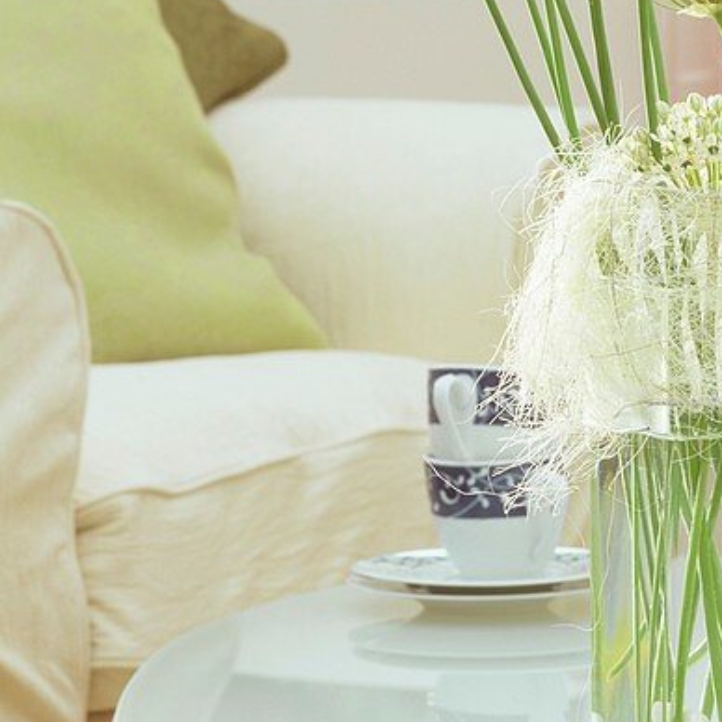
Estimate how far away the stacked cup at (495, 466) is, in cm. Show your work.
Endpoints: (489, 367), (489, 580)
Physical size ≈ 9.9 cm
Size in the image = 580 - 367 = 213 px
Focal length ≈ 6440 px
Depth = focal length × physical size / size in the image = 6440 × 9.9 / 213 = 299.3 cm
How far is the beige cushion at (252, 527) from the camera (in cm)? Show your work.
Endpoints: (105, 368), (105, 712)
Physical size ≈ 18.8 cm
Size in the image = 712 - 368 = 344 px
Depth = focal length × physical size / size in the image = 6440 × 18.8 / 344 = 352.0 cm
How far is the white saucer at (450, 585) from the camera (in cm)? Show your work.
Endpoints: (351, 575), (589, 574)
Physical size ≈ 11.1 cm
Size in the image = √((589 - 351)² + (575 - 574)²) = 238 px
Depth = focal length × physical size / size in the image = 6440 × 11.1 / 238 = 300.4 cm
